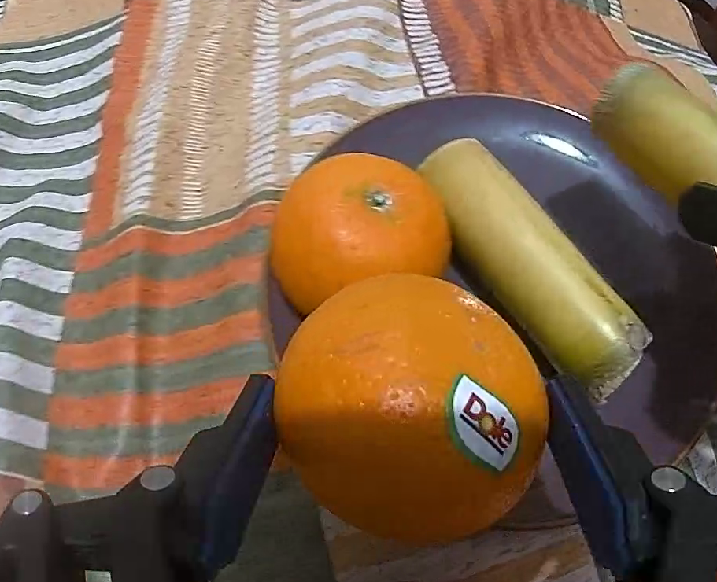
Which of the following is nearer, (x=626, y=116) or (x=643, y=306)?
(x=626, y=116)

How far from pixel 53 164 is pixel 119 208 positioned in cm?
7.0

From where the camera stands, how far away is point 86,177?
0.737 ft

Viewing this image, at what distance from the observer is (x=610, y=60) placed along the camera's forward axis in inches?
10.62

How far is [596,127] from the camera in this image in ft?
0.485

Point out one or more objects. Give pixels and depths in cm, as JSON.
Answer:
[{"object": "stickered orange", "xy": [411, 408], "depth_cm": 8.6}]

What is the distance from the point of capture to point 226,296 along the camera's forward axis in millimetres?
187

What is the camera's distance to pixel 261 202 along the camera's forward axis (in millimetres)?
202

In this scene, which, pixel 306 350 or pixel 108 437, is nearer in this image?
pixel 306 350

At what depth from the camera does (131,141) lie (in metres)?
0.223

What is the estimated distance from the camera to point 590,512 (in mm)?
76

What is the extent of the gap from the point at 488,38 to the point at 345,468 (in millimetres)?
263

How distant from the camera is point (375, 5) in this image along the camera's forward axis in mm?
270

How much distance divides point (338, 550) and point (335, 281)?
8.9 centimetres

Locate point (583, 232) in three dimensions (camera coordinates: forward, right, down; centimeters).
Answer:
(19.4, 9.8, -2.5)

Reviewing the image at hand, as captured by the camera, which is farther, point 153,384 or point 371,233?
point 153,384

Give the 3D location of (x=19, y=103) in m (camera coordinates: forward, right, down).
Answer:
(0.234, -0.220, -0.111)

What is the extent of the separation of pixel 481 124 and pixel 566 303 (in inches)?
4.13
